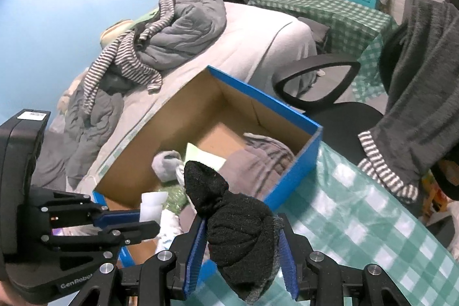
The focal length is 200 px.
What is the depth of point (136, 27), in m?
0.79
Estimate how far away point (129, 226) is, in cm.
14.5
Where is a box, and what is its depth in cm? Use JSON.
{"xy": [209, 114], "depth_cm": 37.6}
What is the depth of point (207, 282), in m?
0.28
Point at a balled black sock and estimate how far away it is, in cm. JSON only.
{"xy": [244, 228], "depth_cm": 9.7}
